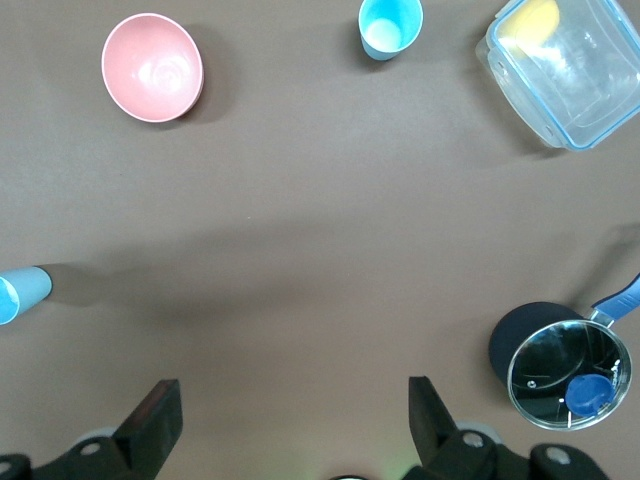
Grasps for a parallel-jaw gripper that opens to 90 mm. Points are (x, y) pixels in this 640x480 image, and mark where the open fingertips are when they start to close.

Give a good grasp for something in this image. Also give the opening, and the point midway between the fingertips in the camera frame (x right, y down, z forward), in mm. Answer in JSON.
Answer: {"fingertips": [[367, 60], [378, 41]], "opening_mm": 27, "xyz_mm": [67, -254, 513]}

